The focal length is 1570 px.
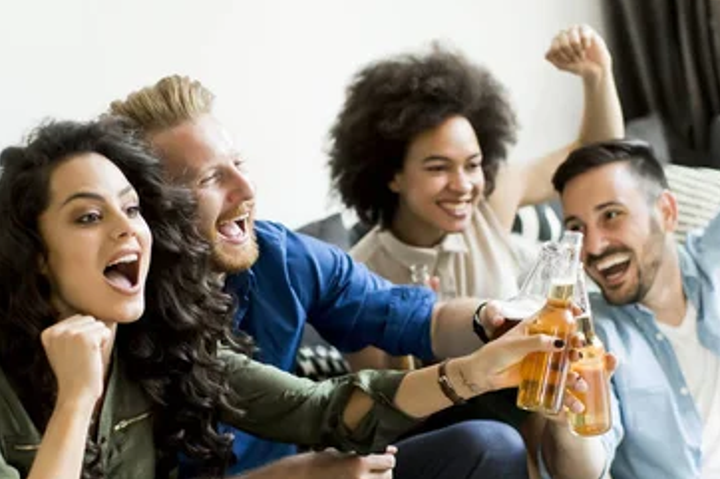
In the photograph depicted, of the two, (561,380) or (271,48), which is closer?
(561,380)

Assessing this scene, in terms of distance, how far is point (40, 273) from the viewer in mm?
2091

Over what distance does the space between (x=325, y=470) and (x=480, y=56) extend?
208 cm

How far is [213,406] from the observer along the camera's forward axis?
7.37 feet

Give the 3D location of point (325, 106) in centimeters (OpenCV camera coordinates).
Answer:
(-8, -31, 370)

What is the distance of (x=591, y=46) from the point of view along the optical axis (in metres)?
3.05

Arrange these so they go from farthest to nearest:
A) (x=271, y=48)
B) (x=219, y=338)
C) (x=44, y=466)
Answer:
(x=271, y=48) > (x=219, y=338) > (x=44, y=466)

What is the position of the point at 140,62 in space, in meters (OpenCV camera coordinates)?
(-0.45, -0.36, 3.24)

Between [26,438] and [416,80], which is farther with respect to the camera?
[416,80]

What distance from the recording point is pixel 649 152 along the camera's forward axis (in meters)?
2.69

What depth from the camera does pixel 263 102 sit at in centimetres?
355

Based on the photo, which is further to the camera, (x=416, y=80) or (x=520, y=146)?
(x=520, y=146)

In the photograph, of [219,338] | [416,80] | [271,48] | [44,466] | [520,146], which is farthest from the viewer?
[520,146]

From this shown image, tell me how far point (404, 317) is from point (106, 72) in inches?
39.1

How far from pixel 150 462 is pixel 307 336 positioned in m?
0.74

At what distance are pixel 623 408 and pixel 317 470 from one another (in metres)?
0.57

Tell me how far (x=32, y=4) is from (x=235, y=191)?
86 cm

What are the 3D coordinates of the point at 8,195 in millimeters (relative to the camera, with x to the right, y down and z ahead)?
(-469, -58, 2090)

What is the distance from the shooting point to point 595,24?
4511mm

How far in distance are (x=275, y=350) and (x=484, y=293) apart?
58cm

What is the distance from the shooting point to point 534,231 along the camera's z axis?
3.49m

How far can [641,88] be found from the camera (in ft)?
14.8

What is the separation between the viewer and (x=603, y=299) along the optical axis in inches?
104
